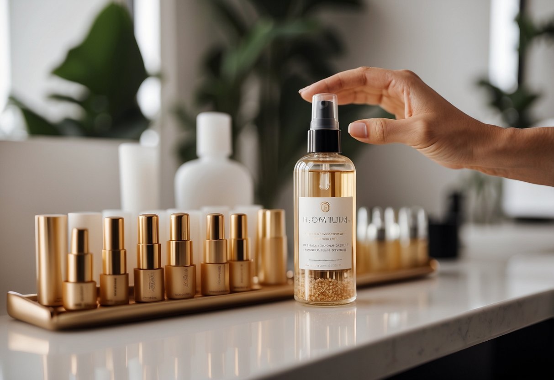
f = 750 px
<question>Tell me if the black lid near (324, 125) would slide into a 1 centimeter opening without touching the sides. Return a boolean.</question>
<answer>False</answer>
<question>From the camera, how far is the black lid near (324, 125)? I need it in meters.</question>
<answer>0.552</answer>
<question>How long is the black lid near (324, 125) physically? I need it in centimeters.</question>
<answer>4.3</answer>
